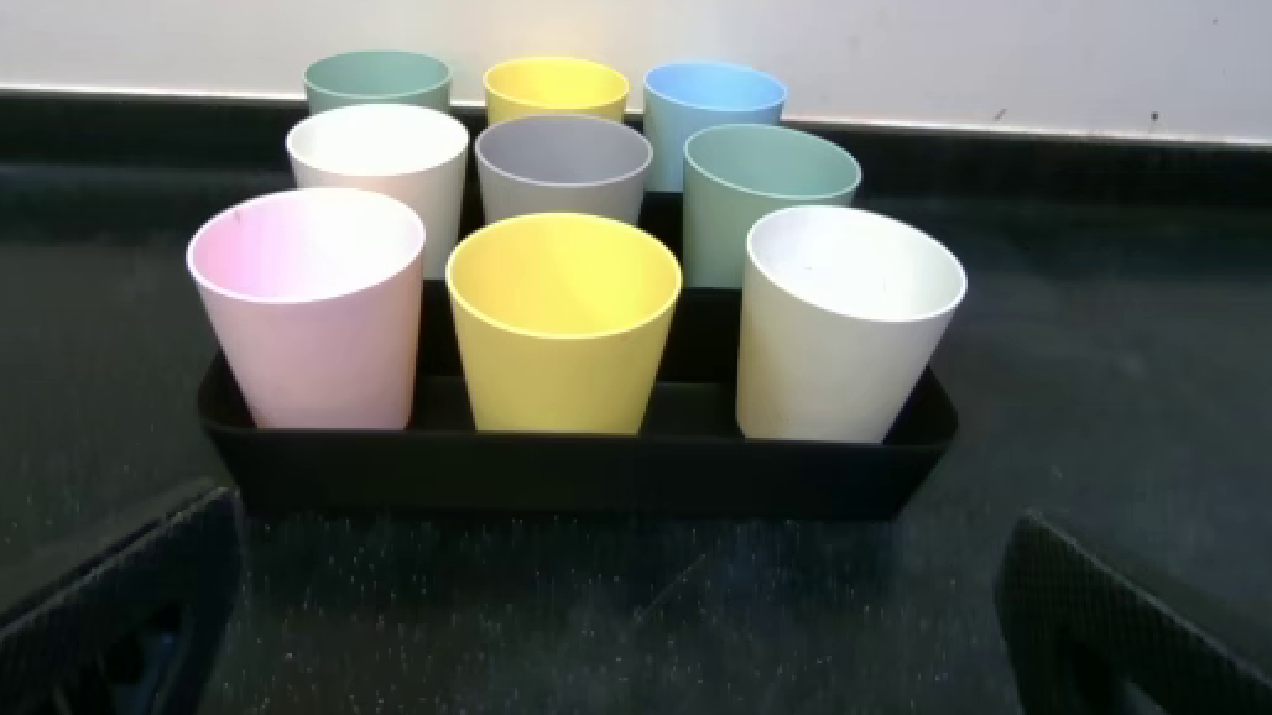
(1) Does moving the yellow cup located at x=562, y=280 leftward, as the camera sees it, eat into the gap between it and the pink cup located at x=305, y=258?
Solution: yes
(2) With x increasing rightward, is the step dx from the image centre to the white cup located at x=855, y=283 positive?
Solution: yes
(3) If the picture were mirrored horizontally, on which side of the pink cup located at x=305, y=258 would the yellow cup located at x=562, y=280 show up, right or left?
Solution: left
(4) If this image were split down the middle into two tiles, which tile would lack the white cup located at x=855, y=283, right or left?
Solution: left
